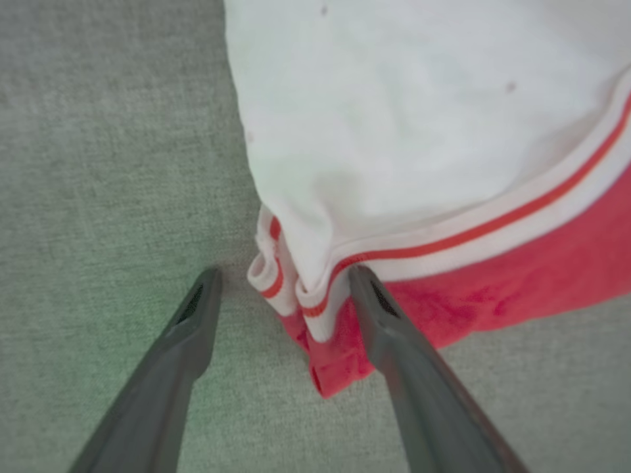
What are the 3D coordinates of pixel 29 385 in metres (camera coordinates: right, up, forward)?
(-0.107, -0.056, 0.112)

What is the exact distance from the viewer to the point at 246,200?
0.105m

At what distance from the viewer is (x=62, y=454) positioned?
4.70 inches

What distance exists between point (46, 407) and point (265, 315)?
0.092 metres

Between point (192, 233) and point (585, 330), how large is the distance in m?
0.147

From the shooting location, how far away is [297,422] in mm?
128

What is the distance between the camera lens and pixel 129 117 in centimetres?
9.7

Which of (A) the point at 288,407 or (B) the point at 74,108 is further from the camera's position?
(A) the point at 288,407

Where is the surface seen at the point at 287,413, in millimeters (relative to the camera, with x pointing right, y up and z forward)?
(-11, -69, 127)

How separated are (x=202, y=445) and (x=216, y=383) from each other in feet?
0.100

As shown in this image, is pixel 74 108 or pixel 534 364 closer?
pixel 74 108

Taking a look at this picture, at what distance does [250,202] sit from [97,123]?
5.4 centimetres

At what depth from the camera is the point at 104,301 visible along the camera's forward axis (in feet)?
0.356

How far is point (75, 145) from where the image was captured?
9.7 centimetres

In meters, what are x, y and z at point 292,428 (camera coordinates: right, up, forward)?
(-0.009, -0.075, 0.129)

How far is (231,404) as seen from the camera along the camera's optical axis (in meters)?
0.125

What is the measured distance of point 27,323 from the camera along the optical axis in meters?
0.107

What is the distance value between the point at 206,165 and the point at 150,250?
35 mm

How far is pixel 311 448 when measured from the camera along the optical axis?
0.433ft

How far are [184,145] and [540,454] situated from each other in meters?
0.184
